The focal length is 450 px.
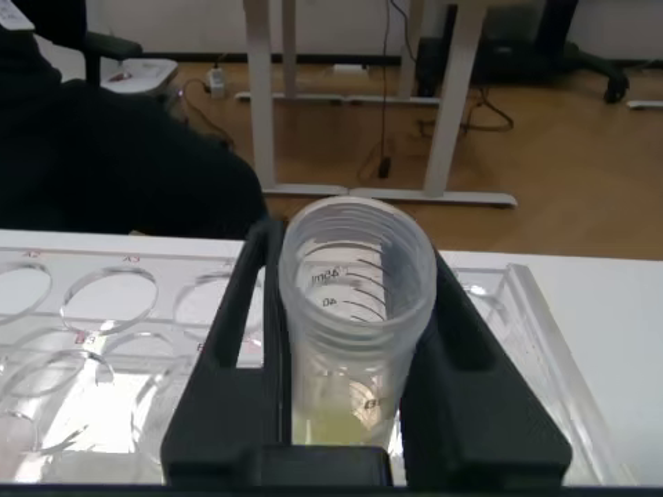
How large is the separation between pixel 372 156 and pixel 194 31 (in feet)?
5.705

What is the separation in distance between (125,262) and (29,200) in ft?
1.747

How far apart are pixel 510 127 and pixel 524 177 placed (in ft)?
1.519

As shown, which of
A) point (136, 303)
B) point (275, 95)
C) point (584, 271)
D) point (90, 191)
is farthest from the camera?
point (275, 95)

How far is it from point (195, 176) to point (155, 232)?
0.381 ft

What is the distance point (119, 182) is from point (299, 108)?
1.714m

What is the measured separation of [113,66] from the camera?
1.820 m

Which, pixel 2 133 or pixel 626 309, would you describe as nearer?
pixel 626 309

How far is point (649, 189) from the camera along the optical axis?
1.742 m

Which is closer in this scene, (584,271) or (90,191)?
(584,271)

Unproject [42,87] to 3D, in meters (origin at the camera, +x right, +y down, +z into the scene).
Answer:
(-0.432, -0.241, 0.641)

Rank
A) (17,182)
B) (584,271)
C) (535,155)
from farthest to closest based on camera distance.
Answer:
(535,155) → (17,182) → (584,271)

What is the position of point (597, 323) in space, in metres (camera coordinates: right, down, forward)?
(0.134, 0.038, 0.234)

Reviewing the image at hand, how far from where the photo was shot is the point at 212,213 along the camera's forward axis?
2.422 feet

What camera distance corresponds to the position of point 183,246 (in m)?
0.270

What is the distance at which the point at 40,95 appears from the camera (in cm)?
63.2

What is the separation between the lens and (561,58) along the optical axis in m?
2.518

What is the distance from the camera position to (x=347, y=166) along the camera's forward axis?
1.829m

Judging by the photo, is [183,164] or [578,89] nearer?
[183,164]

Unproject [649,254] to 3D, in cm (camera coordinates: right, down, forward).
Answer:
(98.3, 2.0, 144.3)

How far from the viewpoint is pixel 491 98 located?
95.19 inches

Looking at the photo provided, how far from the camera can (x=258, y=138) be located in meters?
1.480

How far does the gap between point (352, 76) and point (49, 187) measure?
2345 mm
